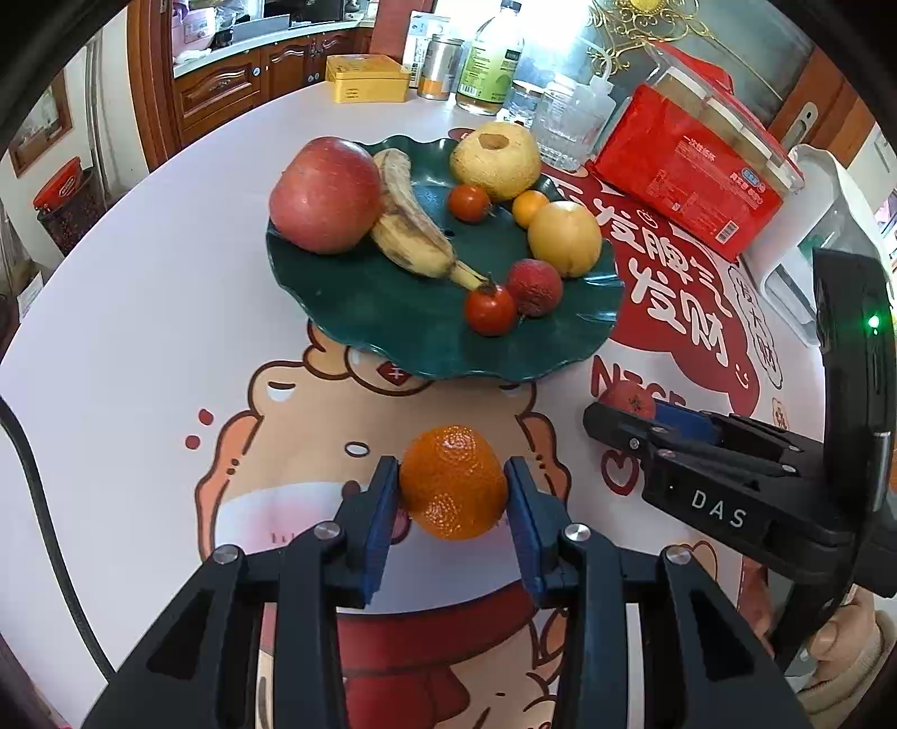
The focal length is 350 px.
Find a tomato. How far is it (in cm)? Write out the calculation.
Position in the image: (491, 309)
Edges: (467, 323), (514, 298)
Size in the image = √((514 - 467)² + (323 - 298)²) = 53 px
True size ≈ 2.8 cm
Distance = focal length · true size / size in the image = 350 · 2.8 / 53 = 18.5 cm
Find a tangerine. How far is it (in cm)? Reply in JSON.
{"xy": [453, 483], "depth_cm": 10.1}
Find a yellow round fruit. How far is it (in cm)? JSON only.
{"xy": [565, 239], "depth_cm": 19.6}
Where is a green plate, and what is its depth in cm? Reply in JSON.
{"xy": [393, 337], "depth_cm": 16.0}
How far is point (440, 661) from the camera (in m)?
0.114
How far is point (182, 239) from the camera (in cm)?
18.4
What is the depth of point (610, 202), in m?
0.338
